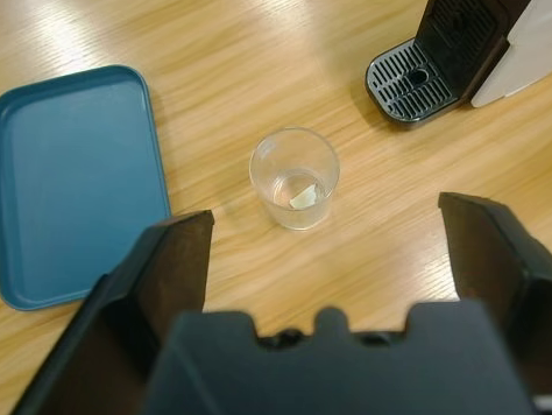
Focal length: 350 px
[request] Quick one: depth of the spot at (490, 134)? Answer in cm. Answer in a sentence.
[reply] The spot at (490, 134) sits about 35.3 cm away.
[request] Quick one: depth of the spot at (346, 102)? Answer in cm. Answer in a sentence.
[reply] The spot at (346, 102) sits about 38.1 cm away.
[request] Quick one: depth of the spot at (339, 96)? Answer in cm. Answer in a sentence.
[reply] The spot at (339, 96) sits about 38.4 cm away.
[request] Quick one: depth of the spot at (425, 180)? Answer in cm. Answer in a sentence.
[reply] The spot at (425, 180) sits about 34.7 cm away.
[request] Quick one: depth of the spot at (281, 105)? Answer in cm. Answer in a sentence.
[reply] The spot at (281, 105) sits about 38.8 cm away.
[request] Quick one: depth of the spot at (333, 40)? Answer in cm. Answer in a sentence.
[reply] The spot at (333, 40) sits about 40.5 cm away.
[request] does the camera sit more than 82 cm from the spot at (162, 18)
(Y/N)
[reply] N
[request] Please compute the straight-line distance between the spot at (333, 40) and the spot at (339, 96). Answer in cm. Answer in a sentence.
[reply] It's about 7.1 cm.
